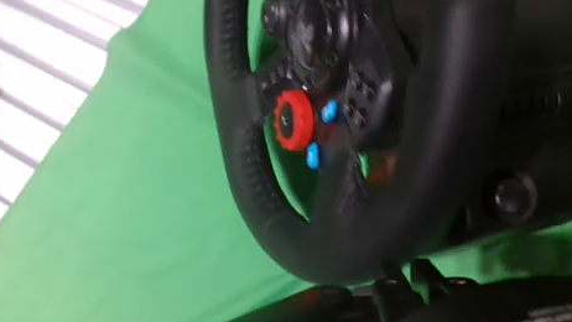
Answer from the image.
depth reading for the spot at 348,26 = 29.3cm
the spot at 36,263 depth estimate = 55.1cm
the spot at 287,10 compared to the spot at 139,134, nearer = the spot at 287,10
front-most of the spot at 375,6, the spot at 519,176 = the spot at 375,6
range to the spot at 276,17 = 35.5cm
est. distance the spot at 348,26 to the spot at 36,263 = 41.0cm
